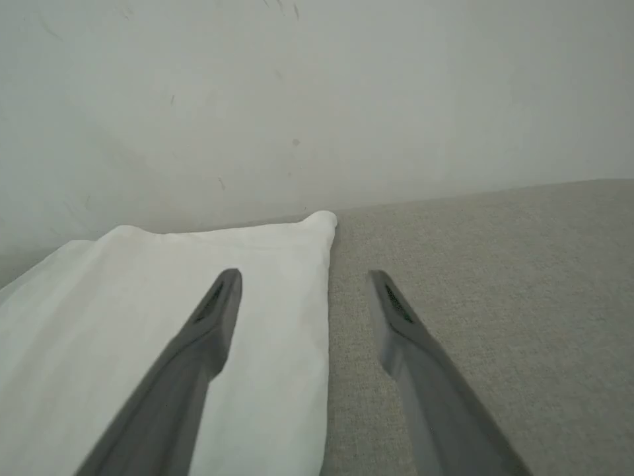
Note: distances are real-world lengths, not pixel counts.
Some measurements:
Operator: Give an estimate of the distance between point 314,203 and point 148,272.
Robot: 29.9 cm
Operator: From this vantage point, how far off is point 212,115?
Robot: 48.5 cm
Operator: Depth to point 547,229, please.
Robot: 31.4 cm
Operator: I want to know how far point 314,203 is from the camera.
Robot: 55.5 cm
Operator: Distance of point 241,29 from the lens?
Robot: 43.6 cm
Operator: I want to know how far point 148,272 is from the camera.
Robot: 32.7 cm
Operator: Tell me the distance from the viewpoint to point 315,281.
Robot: 27.2 cm
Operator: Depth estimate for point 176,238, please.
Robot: 39.1 cm
